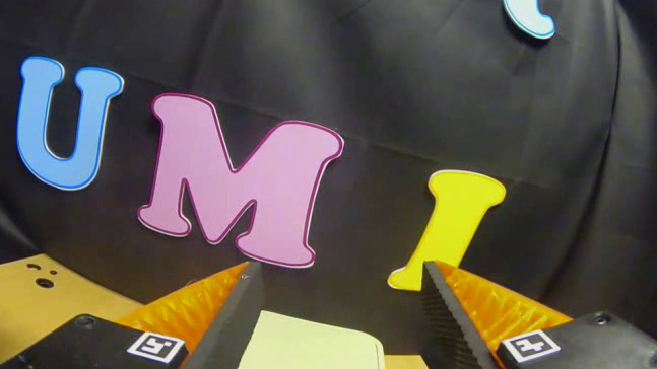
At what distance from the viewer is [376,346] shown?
39.6 centimetres

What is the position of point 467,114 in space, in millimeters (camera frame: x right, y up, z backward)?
(242, 132, -518)

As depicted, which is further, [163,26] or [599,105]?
[599,105]

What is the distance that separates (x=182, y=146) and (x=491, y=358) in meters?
0.552

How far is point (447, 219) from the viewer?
22.14 inches

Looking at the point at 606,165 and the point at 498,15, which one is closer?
the point at 498,15

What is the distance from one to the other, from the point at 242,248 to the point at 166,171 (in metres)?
0.206

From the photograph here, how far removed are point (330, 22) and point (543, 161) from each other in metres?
0.506

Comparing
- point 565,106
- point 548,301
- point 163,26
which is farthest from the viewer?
point 548,301

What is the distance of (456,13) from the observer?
18.88 inches

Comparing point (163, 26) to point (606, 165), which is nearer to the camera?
point (163, 26)

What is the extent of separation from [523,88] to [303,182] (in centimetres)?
45.4

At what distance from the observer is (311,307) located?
2.041ft

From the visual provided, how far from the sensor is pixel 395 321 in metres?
0.651

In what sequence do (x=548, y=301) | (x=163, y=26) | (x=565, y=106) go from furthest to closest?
1. (x=548, y=301)
2. (x=565, y=106)
3. (x=163, y=26)

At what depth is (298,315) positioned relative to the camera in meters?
0.632

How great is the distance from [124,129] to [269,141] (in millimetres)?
285

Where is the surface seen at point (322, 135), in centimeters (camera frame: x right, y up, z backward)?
(-1.0, 8.9, -52.0)

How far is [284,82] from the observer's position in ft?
1.649

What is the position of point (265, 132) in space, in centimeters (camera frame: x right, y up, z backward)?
(-10.3, 9.4, -51.9)

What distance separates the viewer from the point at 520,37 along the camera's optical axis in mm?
492

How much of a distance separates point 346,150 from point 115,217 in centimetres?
49.3

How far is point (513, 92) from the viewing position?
1.683ft
